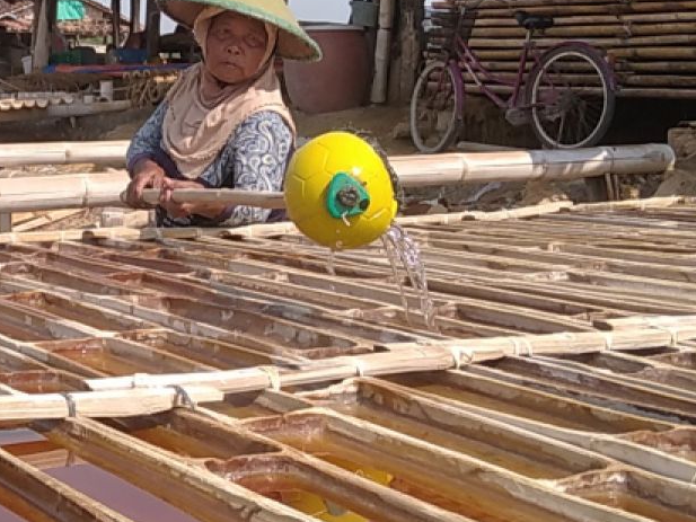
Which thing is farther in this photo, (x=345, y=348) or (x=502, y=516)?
(x=345, y=348)

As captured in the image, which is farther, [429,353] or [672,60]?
[672,60]

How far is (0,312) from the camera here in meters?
2.76

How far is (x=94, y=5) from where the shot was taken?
29.4m

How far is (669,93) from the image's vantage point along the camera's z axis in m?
8.55

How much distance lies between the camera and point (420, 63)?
36.0 feet

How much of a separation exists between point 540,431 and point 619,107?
8.40 metres

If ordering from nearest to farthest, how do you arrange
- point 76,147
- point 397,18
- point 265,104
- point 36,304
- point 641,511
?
point 641,511 < point 36,304 < point 265,104 < point 76,147 < point 397,18

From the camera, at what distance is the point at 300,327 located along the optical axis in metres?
2.51

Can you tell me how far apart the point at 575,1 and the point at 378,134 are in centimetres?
209

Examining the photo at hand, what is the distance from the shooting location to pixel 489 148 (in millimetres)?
9155

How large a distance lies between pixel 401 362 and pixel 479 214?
8.44 feet

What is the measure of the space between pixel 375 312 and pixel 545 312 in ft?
1.22

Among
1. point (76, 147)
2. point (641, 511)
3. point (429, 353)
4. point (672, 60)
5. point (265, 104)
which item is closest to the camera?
point (641, 511)

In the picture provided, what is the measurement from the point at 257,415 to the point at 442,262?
59.0 inches

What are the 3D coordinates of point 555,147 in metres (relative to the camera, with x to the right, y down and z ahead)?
(1.52, -0.83, 8.70)

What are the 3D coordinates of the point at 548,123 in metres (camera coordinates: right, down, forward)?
(1.55, -1.06, 9.15)

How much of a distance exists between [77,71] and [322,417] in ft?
42.1

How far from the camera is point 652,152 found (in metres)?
6.59

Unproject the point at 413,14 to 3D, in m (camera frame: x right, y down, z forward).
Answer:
(0.60, -2.27, 10.96)

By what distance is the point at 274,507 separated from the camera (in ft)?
4.79

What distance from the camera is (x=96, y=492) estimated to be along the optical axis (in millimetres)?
1640

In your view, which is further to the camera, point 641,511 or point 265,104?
point 265,104
